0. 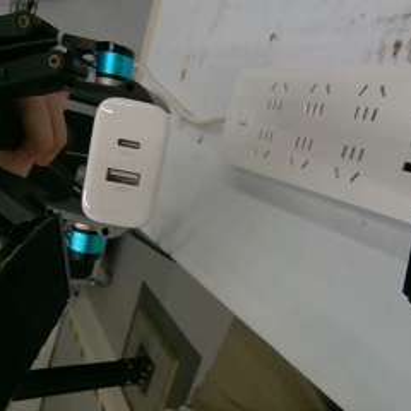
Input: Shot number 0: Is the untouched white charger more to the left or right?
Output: Left.
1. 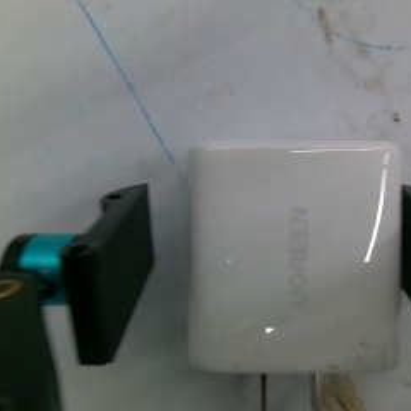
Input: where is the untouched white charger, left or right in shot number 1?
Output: Right.
